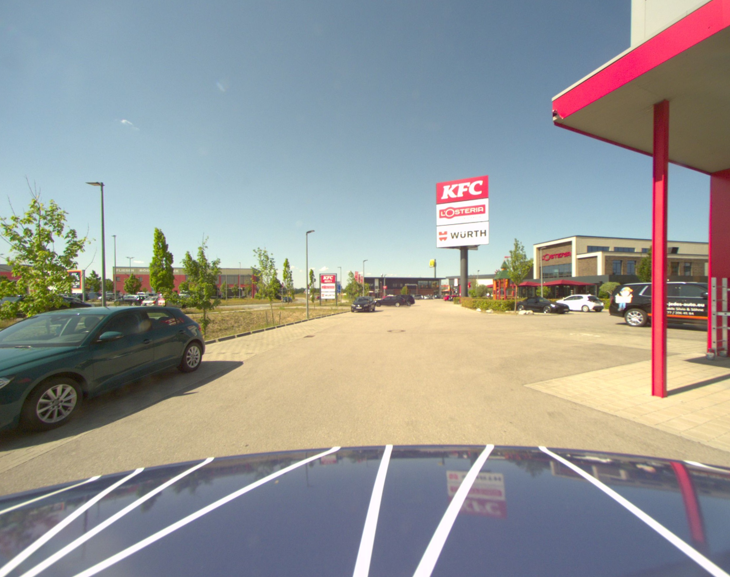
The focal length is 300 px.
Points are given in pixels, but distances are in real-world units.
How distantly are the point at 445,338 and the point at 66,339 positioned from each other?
373 inches

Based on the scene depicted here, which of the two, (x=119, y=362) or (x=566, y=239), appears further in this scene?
(x=566, y=239)

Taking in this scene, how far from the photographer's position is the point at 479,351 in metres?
7.89

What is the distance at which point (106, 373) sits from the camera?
458cm

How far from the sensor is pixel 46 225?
9849 mm

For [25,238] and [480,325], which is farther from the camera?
[480,325]

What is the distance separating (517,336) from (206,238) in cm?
1606

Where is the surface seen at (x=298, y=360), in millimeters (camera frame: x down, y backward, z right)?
(1846, -7738, -1638)

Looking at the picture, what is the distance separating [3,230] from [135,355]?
8.70m

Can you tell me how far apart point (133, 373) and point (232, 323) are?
19.2 meters

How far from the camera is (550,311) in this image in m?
21.4

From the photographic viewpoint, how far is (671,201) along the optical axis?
3.70m

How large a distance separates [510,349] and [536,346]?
97cm

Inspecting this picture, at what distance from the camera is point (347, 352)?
856 centimetres

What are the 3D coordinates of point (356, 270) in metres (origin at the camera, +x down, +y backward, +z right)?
(-3.32, -57.36, -1.27)

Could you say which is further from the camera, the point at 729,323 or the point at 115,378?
the point at 729,323

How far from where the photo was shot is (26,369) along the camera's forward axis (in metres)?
3.90

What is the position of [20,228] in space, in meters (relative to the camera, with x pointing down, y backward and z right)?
(-1.71, -9.64, -9.94)

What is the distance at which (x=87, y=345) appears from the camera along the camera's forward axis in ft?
14.8

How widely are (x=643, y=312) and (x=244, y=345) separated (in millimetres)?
16192

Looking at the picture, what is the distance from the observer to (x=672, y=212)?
12.0ft

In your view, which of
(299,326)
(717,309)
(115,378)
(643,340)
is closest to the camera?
(115,378)

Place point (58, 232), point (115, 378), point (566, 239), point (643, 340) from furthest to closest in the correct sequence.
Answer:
point (566, 239)
point (58, 232)
point (643, 340)
point (115, 378)
